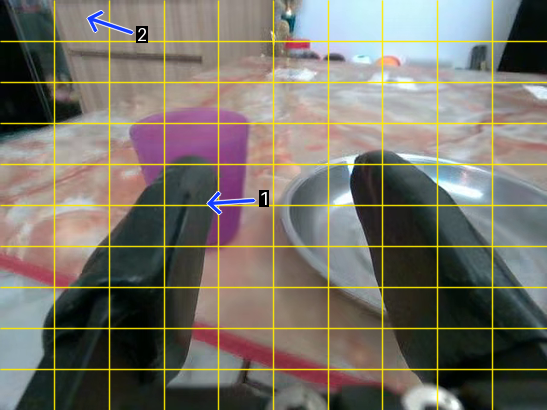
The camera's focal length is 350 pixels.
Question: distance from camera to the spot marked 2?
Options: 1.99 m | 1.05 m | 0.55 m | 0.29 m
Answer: 1.05 m

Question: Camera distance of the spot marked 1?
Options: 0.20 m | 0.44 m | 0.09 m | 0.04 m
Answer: 0.09 m

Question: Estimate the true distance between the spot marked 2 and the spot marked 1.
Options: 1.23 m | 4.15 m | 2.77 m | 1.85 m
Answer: 1.23 m

